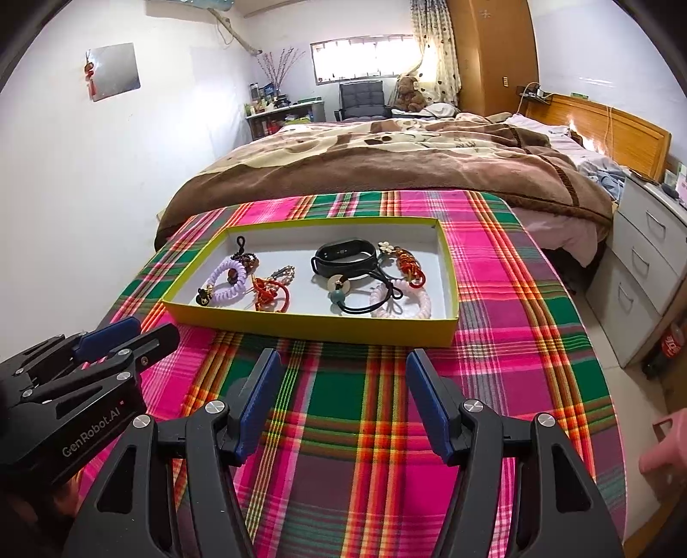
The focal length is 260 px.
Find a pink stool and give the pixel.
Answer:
[665, 446]

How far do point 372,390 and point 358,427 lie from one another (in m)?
0.029

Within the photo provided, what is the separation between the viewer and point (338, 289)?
0.237 metres

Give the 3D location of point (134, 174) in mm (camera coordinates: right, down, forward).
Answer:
(-1249, -683, 1120)

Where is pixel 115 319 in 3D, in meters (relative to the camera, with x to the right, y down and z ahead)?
(-0.314, 0.044, 0.266)

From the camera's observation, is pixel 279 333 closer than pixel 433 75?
Yes

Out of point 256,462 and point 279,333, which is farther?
point 279,333

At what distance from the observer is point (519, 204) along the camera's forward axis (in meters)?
0.623

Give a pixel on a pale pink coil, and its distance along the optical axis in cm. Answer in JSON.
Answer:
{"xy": [404, 304], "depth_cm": 22.8}

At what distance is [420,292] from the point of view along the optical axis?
0.741 ft

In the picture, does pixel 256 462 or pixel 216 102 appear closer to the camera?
pixel 256 462

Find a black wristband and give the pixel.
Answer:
(343,258)

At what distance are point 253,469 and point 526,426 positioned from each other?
15.8cm

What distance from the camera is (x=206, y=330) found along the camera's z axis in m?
0.237

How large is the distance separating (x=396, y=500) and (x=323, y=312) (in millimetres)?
164

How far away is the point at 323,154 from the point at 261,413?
2.914 feet

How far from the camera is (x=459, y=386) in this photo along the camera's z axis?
6.44 inches

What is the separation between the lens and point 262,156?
88.0cm

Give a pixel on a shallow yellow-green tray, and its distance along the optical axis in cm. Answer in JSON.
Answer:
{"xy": [309, 326], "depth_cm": 19.8}

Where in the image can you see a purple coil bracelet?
(225, 285)

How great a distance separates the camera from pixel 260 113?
2.178 m

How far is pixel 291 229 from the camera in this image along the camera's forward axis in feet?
1.053

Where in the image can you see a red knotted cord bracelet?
(271, 294)
